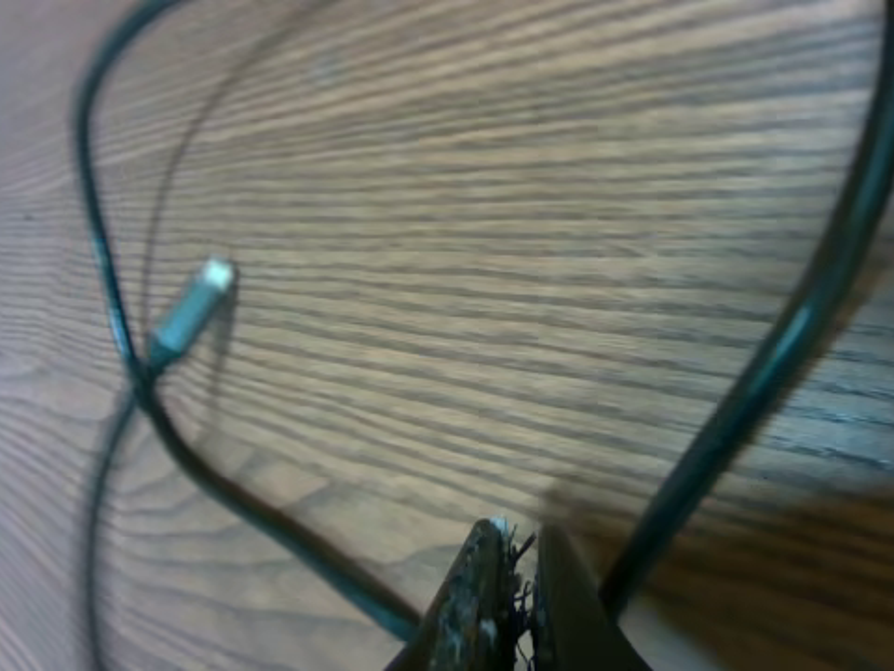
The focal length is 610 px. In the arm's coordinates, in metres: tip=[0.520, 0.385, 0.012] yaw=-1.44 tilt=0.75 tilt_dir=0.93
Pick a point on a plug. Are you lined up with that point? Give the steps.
Plug: pixel (194, 304)
Spot straight below the gripper: (583, 532)
Error right in the image: about -0.142 m
Error up in the image: about 0.050 m
Image right, in the arm's axes = (cos(yaw), sin(yaw)) = (cos(-1.44), sin(-1.44)) = (0.130, -0.991)
Image up, in the arm's axes = (-sin(yaw), cos(yaw)) = (0.991, 0.130)
Move = error right * image right + error up * image up = -0.142 * (0.130, -0.991) + 0.050 * (0.991, 0.130) = (0.031, 0.147) m
Target = tip + move = (0.520, 0.385) + (0.031, 0.147) = (0.551, 0.532) m
Length of the move = sqrt(0.031^2 + 0.147^2) = 0.150 m
Lined up (within 0.02 m)? 0.150 >= 0.02, so no
